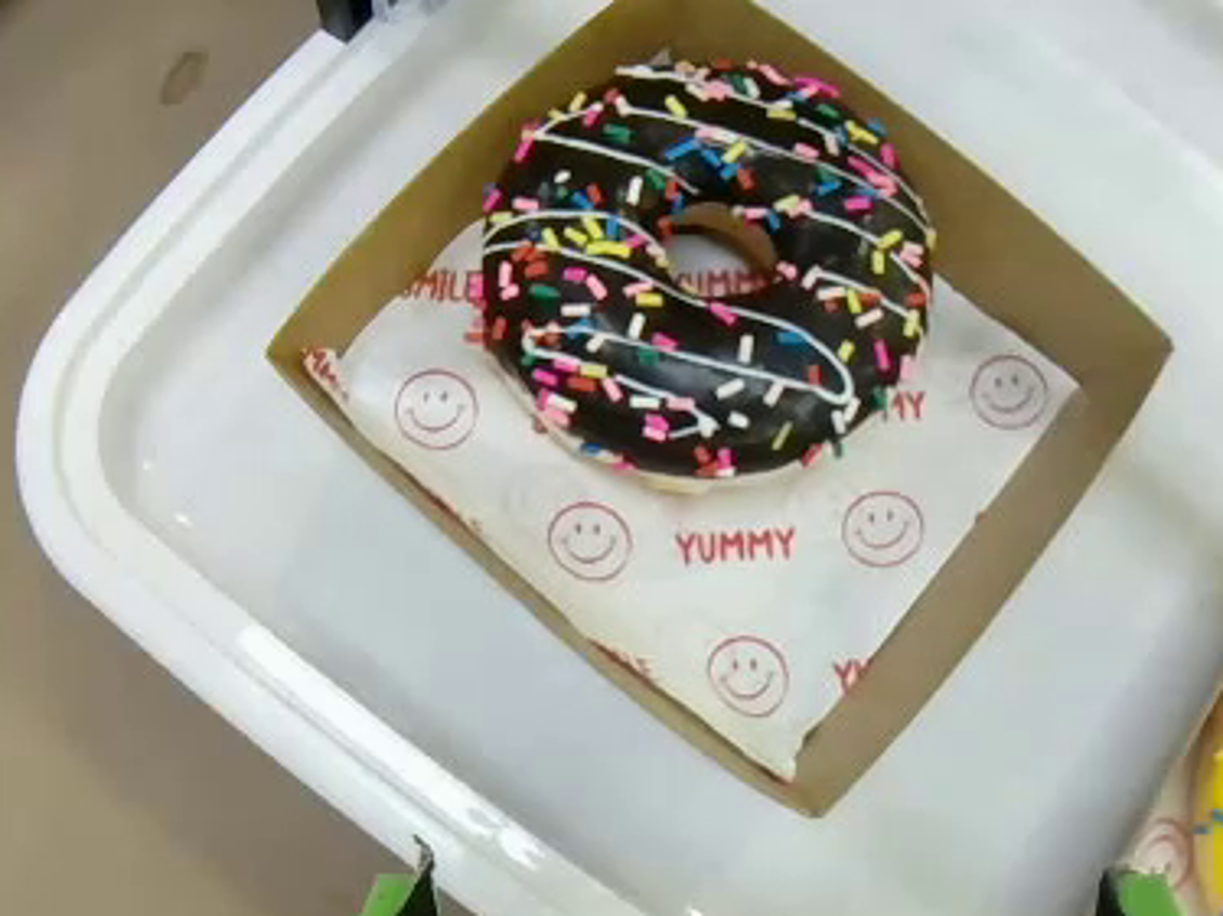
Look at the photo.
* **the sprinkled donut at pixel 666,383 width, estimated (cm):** 8.9
